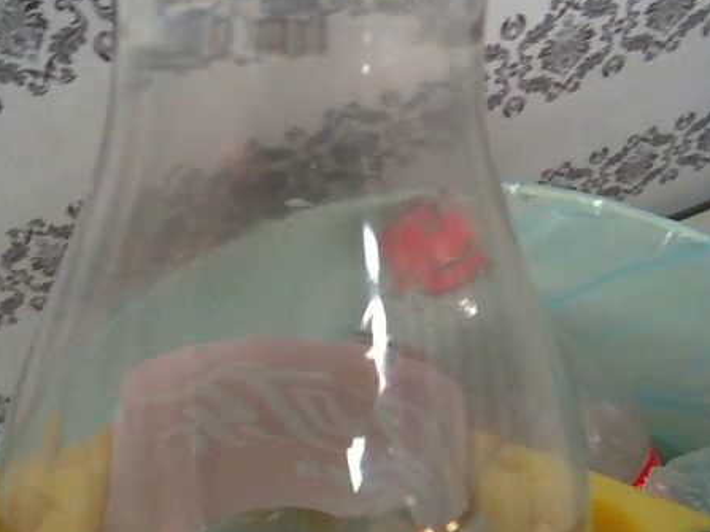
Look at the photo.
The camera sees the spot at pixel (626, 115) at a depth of 40.4cm.
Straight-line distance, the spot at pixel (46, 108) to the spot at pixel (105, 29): 4.7cm.
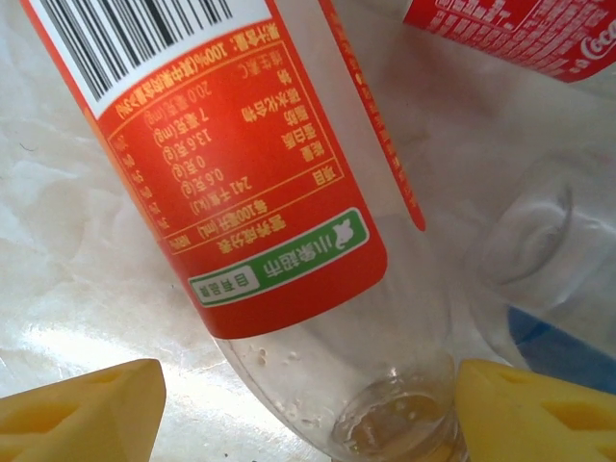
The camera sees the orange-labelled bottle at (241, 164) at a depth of 6.2cm.
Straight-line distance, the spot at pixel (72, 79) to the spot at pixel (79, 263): 8.0cm.
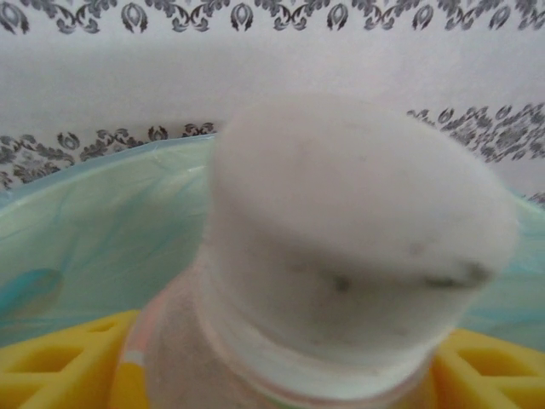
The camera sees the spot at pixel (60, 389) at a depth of 5.7cm.
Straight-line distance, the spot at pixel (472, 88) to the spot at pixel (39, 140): 32.8cm.
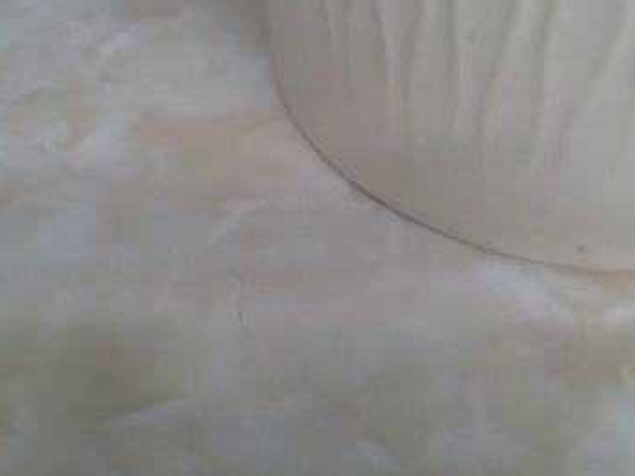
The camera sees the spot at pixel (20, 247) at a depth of 21.5cm.
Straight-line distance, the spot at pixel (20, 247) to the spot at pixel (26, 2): 13.6cm.
